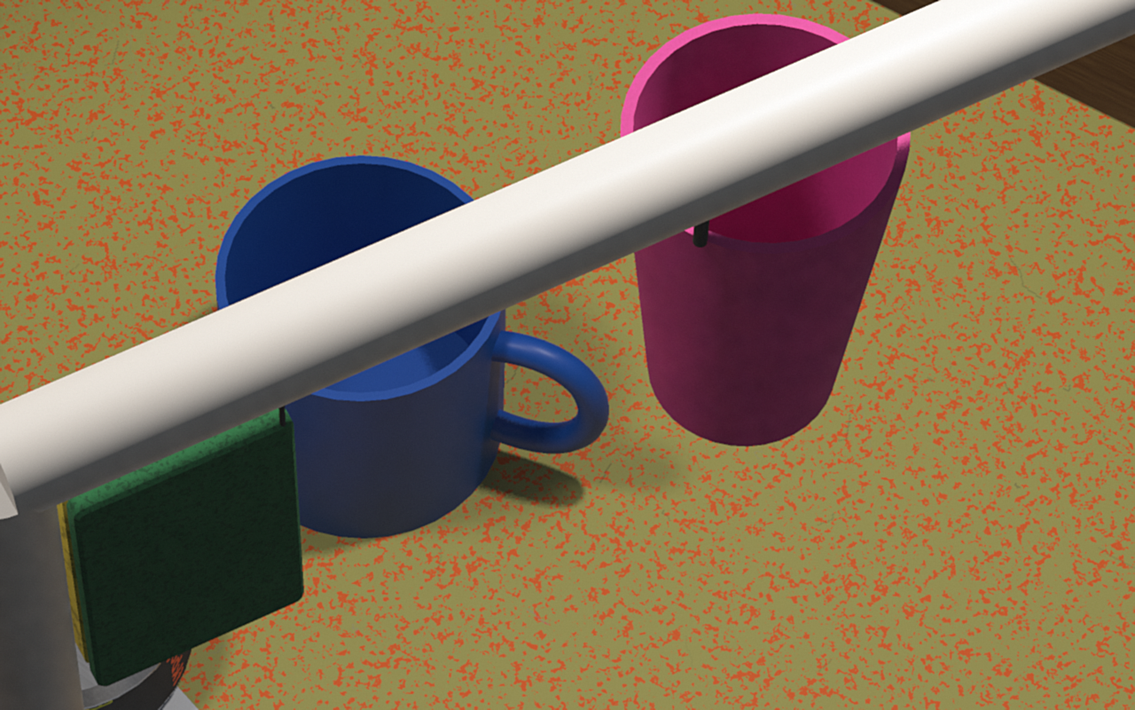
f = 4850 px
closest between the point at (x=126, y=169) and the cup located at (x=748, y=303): The cup located at (x=748, y=303)
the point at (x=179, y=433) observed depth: 1073 mm
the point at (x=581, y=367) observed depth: 1493 mm
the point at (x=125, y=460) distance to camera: 1070 mm
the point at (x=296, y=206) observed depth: 1523 mm
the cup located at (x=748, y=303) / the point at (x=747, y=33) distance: 67 mm
